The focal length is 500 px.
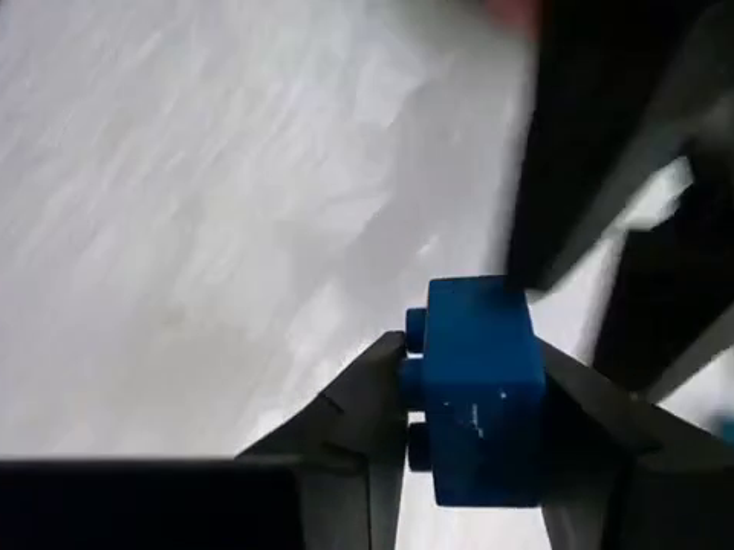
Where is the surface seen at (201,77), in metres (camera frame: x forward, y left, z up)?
(0.282, 0.091, 0.110)

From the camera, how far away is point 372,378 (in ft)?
0.268

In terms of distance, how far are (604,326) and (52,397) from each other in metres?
0.243

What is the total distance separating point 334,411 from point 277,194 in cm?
23.1

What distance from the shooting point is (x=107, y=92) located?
266 millimetres

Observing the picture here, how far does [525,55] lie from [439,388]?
1.130 ft

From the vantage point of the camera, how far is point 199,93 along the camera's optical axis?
280 millimetres

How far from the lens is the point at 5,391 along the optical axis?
0.237 meters

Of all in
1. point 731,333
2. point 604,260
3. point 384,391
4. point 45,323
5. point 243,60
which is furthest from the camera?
point 604,260

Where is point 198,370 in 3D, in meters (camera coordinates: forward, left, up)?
(0.262, 0.086, -0.049)

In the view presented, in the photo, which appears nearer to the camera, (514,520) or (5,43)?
(5,43)

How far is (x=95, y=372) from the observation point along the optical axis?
0.816ft

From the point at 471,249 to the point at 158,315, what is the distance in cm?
18.8

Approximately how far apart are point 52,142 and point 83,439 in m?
0.145

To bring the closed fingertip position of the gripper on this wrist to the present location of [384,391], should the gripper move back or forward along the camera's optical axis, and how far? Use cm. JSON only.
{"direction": "back", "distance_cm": 3.0}

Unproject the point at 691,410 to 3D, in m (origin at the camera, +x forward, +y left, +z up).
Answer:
(0.354, -0.245, -0.102)

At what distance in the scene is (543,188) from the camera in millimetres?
104

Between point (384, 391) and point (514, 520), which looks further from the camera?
point (514, 520)

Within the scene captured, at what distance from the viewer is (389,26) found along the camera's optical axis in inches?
12.75

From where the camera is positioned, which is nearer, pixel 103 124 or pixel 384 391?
pixel 384 391

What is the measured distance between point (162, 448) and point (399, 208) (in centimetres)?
18.4

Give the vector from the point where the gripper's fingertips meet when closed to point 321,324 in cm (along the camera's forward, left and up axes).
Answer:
(17.7, 4.4, -0.9)

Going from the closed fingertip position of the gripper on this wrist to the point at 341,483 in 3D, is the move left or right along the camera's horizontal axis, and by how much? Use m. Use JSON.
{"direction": "left", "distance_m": 0.022}

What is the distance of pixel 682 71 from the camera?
0.090 metres

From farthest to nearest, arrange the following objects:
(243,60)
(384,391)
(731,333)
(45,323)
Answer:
(243,60), (45,323), (731,333), (384,391)

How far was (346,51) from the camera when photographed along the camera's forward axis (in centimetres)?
31.2

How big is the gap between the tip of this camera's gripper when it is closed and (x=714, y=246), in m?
0.099
